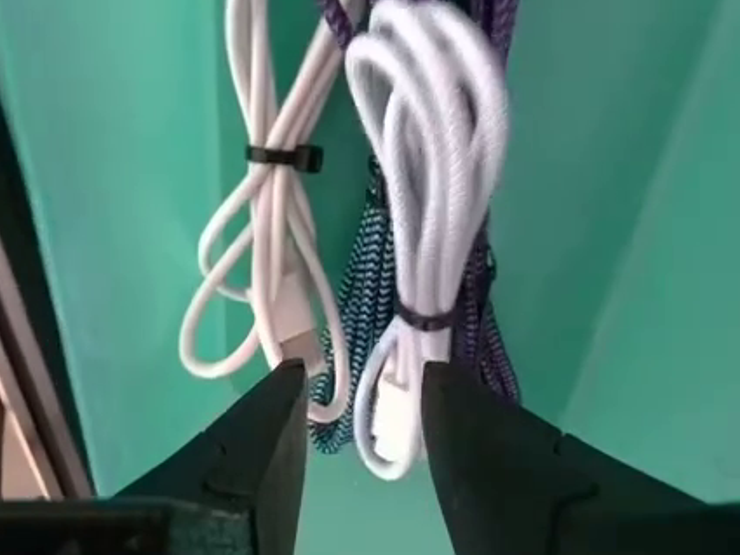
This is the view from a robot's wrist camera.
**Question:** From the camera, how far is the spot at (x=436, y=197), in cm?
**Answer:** Depth: 9.9 centimetres.

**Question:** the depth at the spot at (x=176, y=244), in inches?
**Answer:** Approximately 6.0 inches.

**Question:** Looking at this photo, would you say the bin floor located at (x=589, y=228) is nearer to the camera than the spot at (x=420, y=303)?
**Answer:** no

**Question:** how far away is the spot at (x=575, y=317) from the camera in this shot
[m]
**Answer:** About 0.148 metres.

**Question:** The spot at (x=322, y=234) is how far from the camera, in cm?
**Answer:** Its depth is about 14.2 centimetres.

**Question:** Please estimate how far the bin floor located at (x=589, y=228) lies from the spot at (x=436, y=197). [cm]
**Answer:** 5.5 centimetres

